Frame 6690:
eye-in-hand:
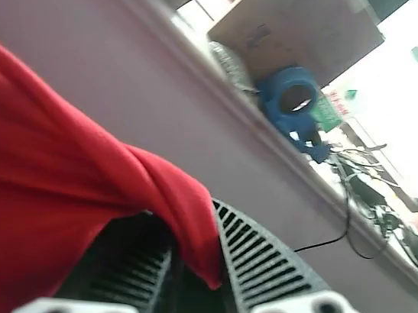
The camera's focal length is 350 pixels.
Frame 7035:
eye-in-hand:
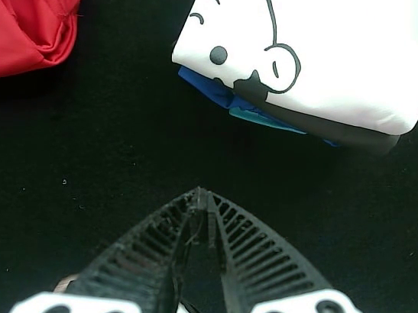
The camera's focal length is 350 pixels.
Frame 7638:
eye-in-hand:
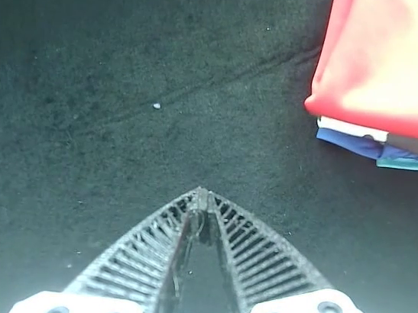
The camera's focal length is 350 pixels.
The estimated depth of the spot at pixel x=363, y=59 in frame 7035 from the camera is 19.7 centimetres.
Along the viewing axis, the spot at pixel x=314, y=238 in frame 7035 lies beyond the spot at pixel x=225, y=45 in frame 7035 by 10.1 centimetres.
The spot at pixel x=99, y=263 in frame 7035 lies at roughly 9.6 centimetres from the camera.
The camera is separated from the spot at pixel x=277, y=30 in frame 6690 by 60.2 centimetres.
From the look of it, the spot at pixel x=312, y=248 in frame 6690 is 70.6 centimetres from the camera.
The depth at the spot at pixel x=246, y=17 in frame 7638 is 29.1 centimetres.
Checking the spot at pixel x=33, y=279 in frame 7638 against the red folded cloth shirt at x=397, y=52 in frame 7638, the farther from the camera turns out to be the spot at pixel x=33, y=279 in frame 7638.
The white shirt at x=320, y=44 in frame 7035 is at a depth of 19.8 centimetres.
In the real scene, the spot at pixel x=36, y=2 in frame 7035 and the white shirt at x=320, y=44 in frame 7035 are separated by 18.1 centimetres, point to point.
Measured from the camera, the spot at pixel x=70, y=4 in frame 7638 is 34.2 centimetres away.
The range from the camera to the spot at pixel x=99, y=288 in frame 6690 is 8.6 centimetres.
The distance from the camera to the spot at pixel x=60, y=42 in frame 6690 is 45.0 centimetres.
